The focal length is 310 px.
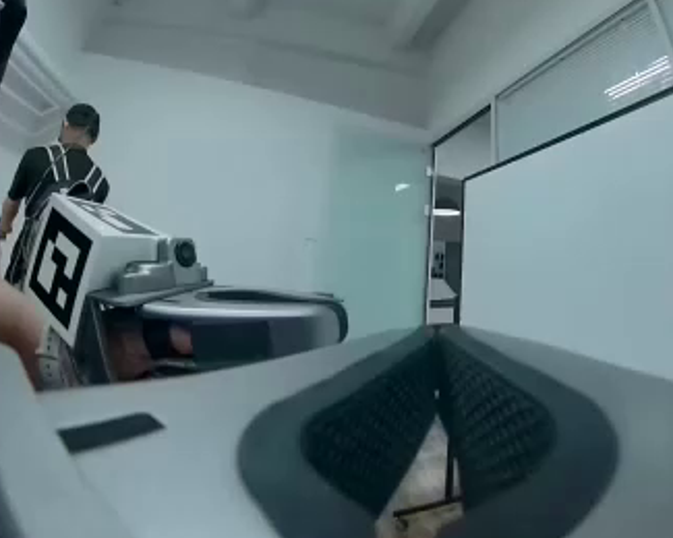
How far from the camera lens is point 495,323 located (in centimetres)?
115.4

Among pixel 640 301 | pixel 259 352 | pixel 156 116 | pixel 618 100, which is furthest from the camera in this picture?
pixel 156 116

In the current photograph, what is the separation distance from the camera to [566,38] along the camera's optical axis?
3.048 ft

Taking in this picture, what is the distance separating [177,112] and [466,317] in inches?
98.75

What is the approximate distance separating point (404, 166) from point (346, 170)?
0.491 m

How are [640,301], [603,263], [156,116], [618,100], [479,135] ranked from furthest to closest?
[156,116] > [479,135] > [618,100] > [603,263] > [640,301]

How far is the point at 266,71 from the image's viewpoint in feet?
7.873

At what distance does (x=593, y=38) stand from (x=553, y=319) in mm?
1276

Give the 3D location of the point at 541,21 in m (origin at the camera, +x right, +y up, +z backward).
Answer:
(1.057, 1.313, -1.076)

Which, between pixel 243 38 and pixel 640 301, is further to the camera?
pixel 243 38

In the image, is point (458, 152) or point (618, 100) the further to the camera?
point (458, 152)

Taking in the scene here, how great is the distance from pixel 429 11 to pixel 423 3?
0.359ft

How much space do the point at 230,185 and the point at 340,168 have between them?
844 millimetres

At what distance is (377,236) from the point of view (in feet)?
8.121

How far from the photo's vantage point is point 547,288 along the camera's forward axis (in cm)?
87.0

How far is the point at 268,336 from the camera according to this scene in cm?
16.3

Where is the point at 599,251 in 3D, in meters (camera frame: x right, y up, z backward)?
(0.695, 0.004, -0.662)

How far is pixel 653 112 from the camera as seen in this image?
17.03 inches

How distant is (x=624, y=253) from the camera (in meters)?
0.584

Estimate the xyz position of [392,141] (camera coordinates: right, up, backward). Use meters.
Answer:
(0.433, 1.047, -2.435)

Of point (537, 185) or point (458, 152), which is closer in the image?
point (537, 185)

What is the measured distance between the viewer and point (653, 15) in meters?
0.496

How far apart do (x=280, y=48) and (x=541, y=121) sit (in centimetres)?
232.1
